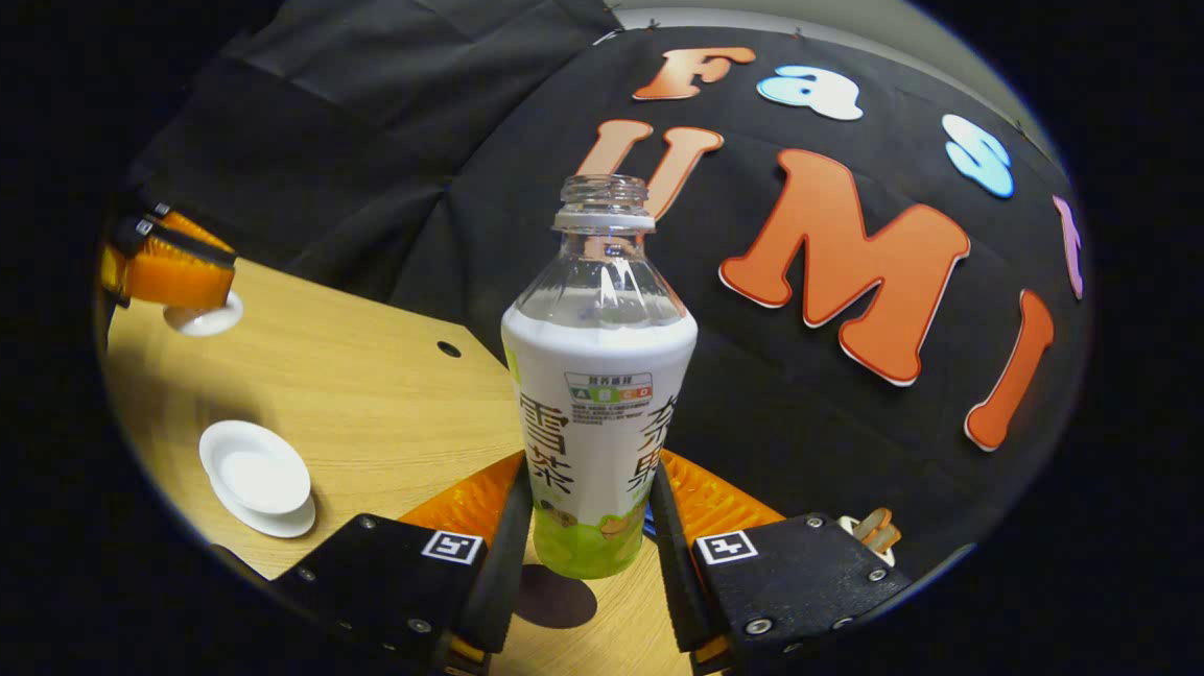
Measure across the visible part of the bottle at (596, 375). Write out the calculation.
True span ≈ 4.9 cm
Edges: (505, 351), (676, 397)
Span in pixels = sqrt((676 - 505)^2 + (397 - 351)^2) = 177 px
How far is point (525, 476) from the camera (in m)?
0.118
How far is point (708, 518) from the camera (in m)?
0.081
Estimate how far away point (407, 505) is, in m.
0.194
